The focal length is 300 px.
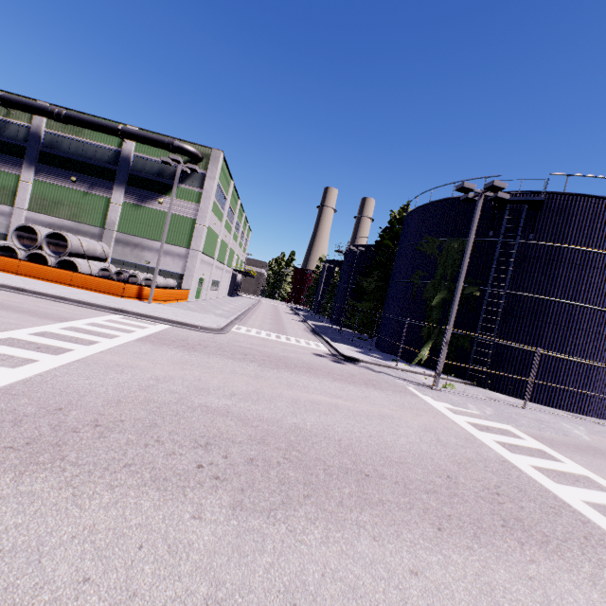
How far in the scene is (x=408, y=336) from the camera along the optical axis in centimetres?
2245

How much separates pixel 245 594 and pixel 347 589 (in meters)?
1.15

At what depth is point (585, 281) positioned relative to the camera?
1708 centimetres

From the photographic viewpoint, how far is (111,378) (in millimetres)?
7684

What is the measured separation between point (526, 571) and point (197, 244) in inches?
1189

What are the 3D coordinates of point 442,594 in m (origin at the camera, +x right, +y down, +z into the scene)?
(1.67, 3.49, 3.63)

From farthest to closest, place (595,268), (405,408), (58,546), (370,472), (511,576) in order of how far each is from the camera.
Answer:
(595,268) > (405,408) > (370,472) > (511,576) > (58,546)

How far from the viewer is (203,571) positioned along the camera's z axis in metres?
3.24

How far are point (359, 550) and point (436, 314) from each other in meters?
18.8

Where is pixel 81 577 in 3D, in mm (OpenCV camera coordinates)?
(-2122, 2631, 2908)

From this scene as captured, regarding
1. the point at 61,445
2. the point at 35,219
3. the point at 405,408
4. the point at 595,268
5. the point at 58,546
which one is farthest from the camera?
the point at 35,219

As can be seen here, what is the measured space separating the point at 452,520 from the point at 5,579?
582cm

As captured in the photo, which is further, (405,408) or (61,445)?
(405,408)

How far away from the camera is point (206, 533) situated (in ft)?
12.2

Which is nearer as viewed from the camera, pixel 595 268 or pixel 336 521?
pixel 336 521

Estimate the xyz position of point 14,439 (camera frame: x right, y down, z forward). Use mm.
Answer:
(-4379, 2078, 4602)

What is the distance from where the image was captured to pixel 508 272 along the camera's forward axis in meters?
18.1

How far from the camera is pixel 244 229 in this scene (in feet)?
196

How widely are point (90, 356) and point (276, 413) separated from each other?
5.78 metres

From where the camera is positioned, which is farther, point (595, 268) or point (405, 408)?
point (595, 268)

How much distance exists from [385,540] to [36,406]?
21.1 feet

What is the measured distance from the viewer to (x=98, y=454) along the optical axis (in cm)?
472

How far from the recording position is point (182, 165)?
20.7m
